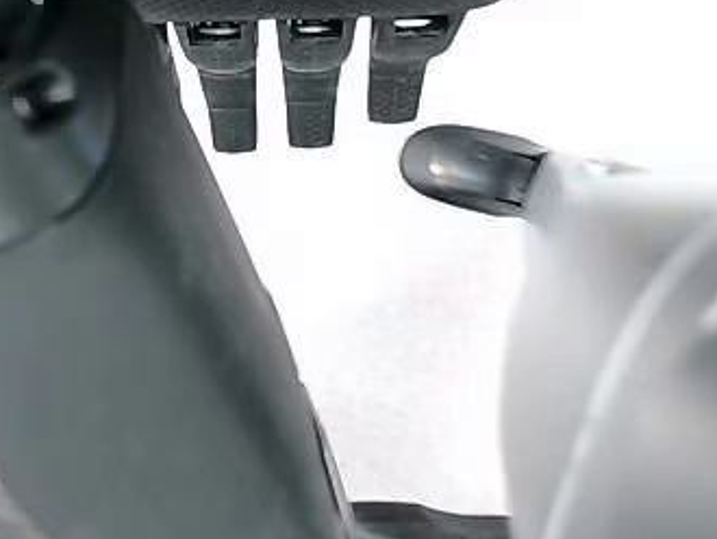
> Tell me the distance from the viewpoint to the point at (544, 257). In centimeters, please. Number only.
27.0
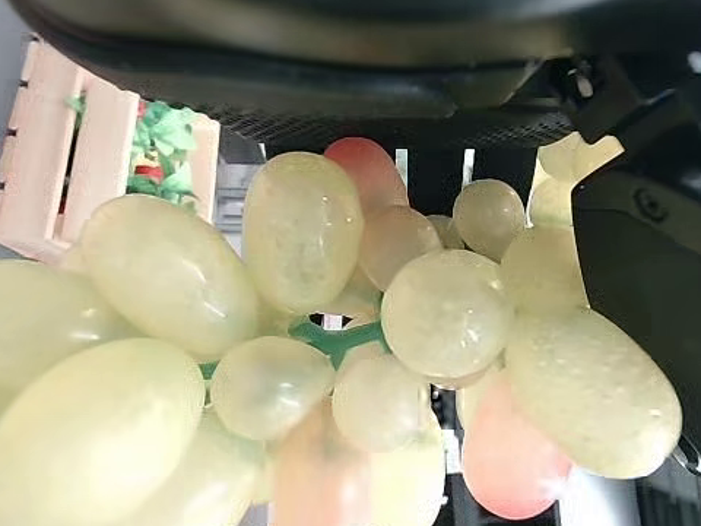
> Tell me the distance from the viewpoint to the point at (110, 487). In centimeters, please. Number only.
6.9
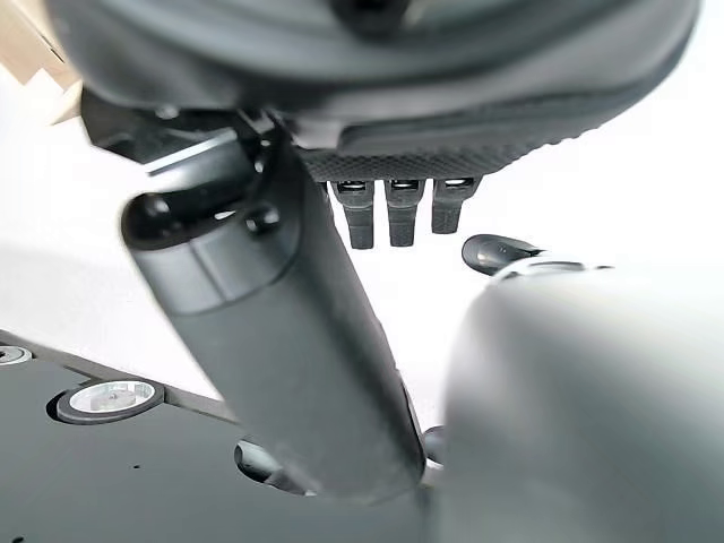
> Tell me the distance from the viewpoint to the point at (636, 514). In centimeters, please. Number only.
8.5
